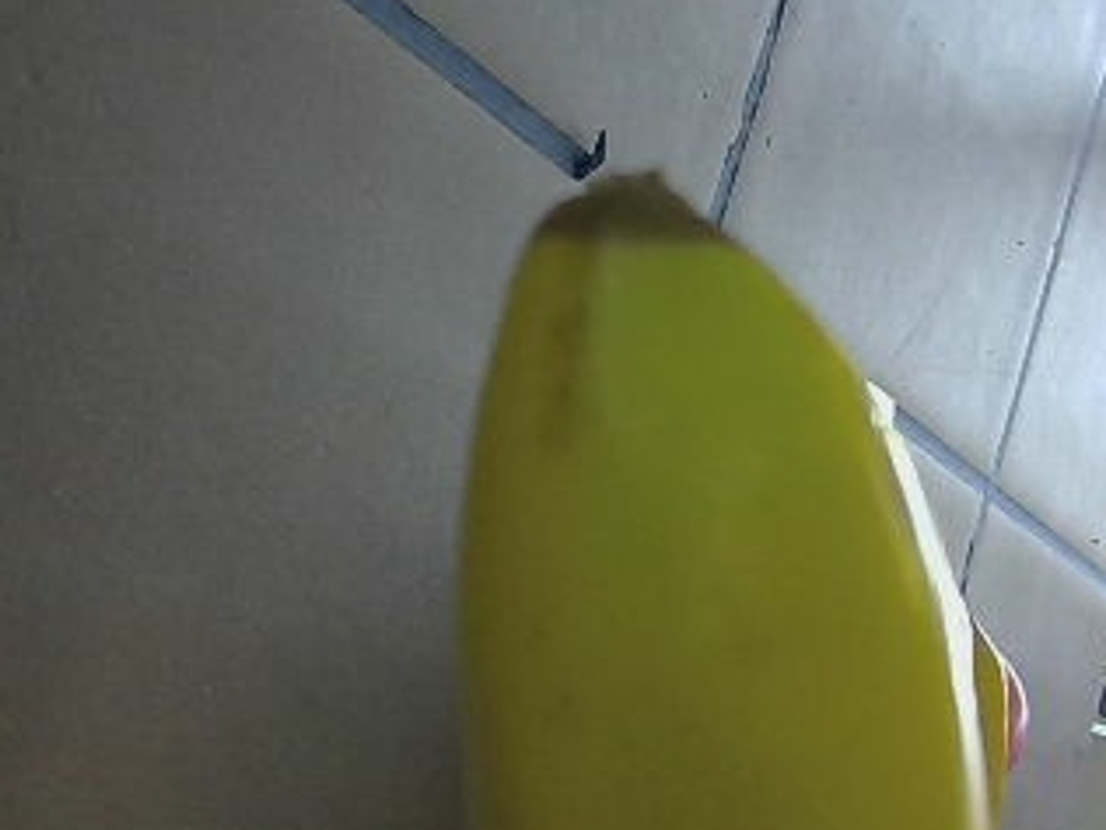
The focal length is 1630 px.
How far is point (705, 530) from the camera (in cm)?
11.6
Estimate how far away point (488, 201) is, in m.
0.483
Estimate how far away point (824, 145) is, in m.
0.670
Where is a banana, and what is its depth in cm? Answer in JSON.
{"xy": [729, 817], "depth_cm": 10.4}
